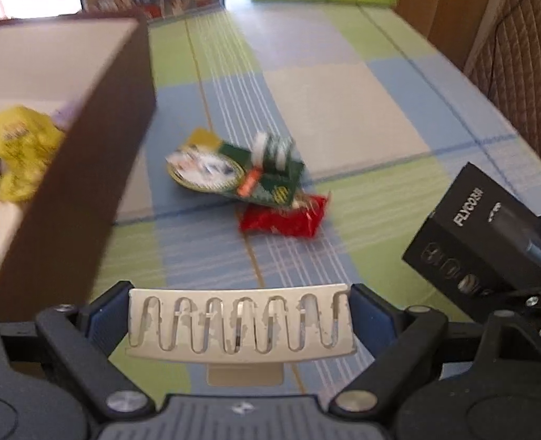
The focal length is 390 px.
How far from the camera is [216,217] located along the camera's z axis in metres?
0.332

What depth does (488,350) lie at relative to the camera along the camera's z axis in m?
0.076

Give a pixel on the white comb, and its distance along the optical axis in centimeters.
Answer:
(241, 323), 13.5 centimeters

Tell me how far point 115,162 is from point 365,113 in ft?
0.917

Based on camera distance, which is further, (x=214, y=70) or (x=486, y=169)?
(x=214, y=70)

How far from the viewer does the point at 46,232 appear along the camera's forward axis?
19.9 centimetres

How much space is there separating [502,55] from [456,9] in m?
0.167

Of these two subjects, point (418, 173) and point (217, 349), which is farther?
point (418, 173)

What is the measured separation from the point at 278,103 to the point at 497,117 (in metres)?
0.303

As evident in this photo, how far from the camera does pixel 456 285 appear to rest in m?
0.221

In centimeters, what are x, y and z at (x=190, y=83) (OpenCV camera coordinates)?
(-9.3, -15.9, 43.4)

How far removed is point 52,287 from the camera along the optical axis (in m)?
0.212

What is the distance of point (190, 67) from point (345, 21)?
27.4 cm

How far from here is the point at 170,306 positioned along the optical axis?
0.135m

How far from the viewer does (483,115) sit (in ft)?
1.487

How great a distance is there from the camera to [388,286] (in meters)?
0.306

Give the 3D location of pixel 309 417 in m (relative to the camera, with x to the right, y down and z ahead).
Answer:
(0.007, 0.033, 0.059)

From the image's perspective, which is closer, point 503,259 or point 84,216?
point 503,259
